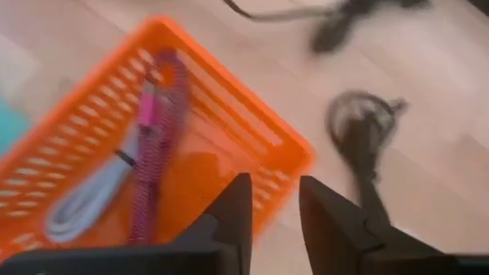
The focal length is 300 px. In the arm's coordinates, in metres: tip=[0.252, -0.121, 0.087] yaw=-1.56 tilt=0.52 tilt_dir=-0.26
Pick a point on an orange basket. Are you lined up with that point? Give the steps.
Orange basket: pixel (138, 171)
Where the gripper would land: (240, 189)
Gap right in the image ≈ -0.064 m
Gap up in the image ≈ 0.010 m
Image right, in the arm's axes = (cos(yaw), sin(yaw)) = (cos(-1.56), sin(-1.56)) = (0.011, -1.000)
Image up, in the arm's axes = (-sin(yaw), cos(yaw)) = (1.000, 0.011)
Move = gap right · image right + gap up · image up = -0.064 · (0.011, -1.000) + 0.010 · (1.000, 0.011) = (0.009, 0.064) m
New position = tip + move = (0.252, -0.121) + (0.009, 0.064) = (0.261, -0.057) m
Length of the move = √(0.009² + 0.064²) = 0.065 m
Lined up (within 0.02 m)? 0.065 ≥ 0.02, so no
